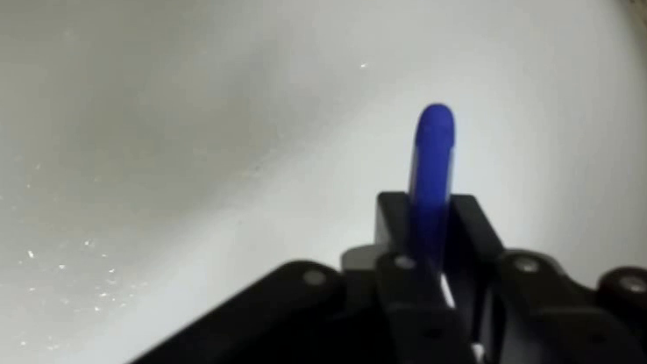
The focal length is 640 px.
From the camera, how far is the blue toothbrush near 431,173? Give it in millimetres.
around 154 mm
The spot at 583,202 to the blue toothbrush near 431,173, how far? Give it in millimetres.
around 142 mm
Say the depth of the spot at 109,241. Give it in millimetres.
around 264 mm
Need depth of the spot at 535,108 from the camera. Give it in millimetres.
around 259 mm
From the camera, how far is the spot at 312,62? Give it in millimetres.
around 249 mm
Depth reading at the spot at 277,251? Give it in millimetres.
around 271 mm
